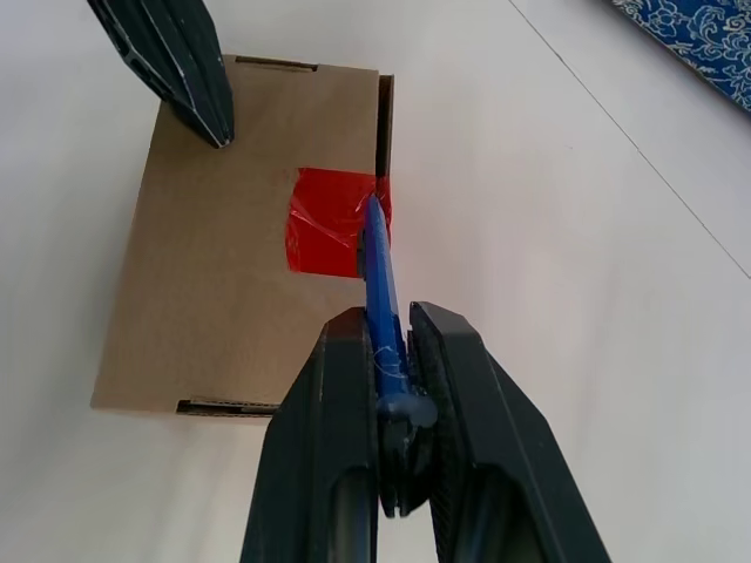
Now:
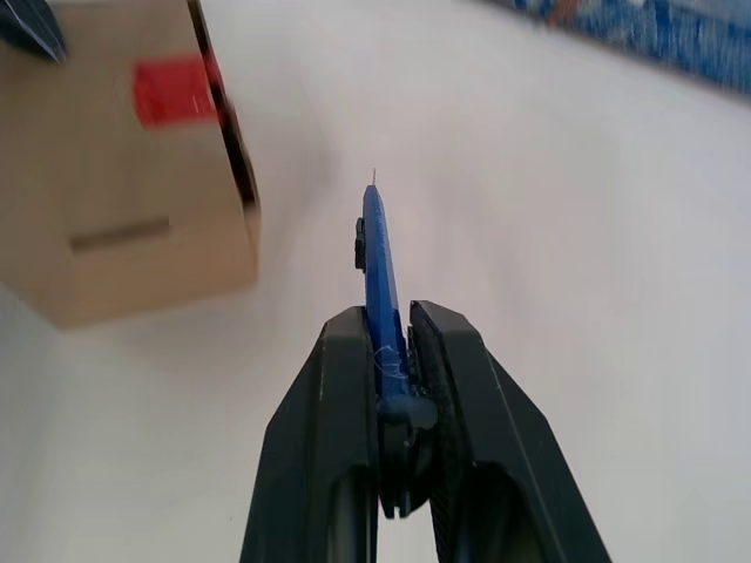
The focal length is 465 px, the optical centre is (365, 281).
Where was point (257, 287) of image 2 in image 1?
hidden
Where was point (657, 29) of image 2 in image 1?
out of view
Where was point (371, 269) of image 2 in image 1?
on the gripper
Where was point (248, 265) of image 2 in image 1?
hidden
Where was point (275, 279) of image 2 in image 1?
hidden
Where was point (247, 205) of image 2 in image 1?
hidden
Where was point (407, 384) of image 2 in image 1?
on the gripper
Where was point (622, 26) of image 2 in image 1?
out of view
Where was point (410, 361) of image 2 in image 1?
on the gripper
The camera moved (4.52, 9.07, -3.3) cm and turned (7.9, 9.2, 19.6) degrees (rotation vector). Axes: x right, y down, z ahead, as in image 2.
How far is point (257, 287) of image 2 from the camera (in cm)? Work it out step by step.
In image 1: hidden, so can't triangulate
Estimated depth ≈ 22.9 cm
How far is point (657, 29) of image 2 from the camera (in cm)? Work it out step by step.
In image 1: out of view, so can't triangulate
Estimated depth ≈ 35.0 cm
